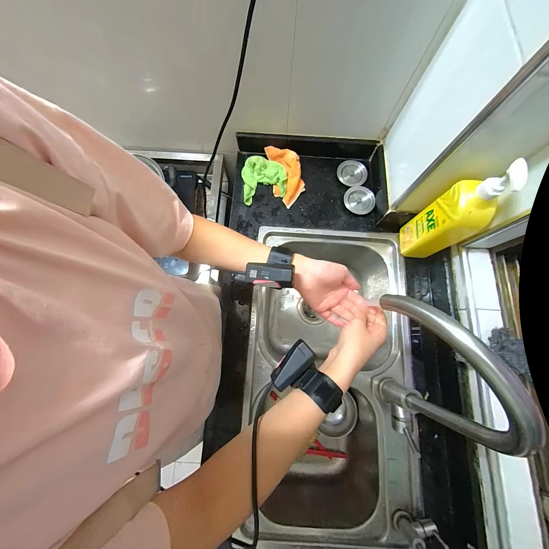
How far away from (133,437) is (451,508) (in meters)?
0.627

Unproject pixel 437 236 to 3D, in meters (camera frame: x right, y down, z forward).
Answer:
(0.347, -0.081, 0.494)

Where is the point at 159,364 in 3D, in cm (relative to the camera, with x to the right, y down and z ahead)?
(-11.7, 9.2, 23.5)

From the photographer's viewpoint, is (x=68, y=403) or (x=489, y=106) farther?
(x=489, y=106)

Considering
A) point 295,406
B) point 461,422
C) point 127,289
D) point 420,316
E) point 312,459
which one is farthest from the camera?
point 312,459

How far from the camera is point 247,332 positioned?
570 mm

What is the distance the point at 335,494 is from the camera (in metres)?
0.591

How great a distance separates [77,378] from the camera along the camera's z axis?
16.6 centimetres

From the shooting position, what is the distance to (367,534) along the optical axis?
0.483 metres

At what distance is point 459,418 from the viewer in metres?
0.332

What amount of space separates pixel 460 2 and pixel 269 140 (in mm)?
429

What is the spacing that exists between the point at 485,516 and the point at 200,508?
1.769 ft

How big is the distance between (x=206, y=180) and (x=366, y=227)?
536 millimetres

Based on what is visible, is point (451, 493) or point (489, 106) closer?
point (489, 106)

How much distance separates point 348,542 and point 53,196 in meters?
0.747

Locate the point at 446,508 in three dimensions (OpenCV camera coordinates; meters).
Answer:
(0.345, 0.469, 0.464)

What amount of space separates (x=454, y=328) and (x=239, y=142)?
0.680 m

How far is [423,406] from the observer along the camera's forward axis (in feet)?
1.344

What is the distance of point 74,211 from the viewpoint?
18.1cm

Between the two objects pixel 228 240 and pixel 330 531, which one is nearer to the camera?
pixel 228 240

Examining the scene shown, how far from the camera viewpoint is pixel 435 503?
1.577 ft

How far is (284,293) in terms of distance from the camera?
80.0cm

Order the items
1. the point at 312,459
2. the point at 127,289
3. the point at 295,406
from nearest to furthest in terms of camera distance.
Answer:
the point at 127,289 < the point at 295,406 < the point at 312,459
